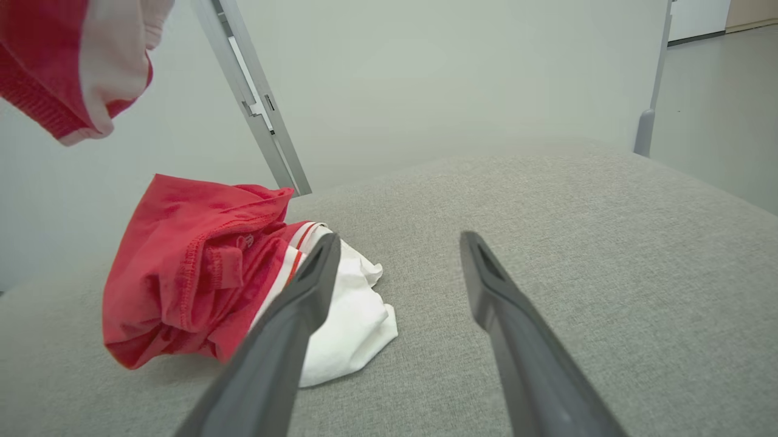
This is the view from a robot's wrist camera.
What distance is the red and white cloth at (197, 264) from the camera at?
17.1 cm
